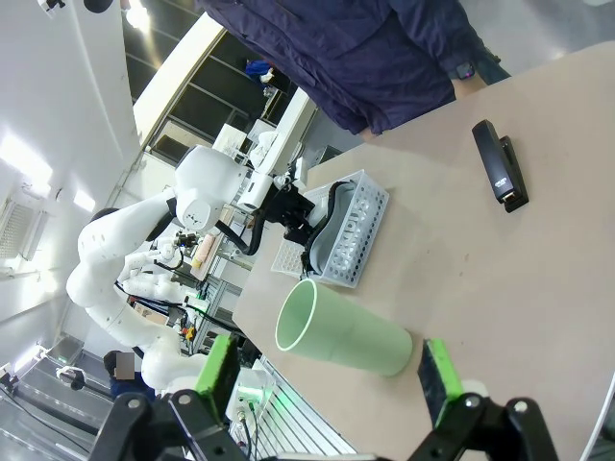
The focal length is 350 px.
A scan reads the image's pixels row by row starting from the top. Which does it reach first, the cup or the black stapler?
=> the black stapler
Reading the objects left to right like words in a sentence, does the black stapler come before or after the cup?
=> after
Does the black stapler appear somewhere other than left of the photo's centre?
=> yes
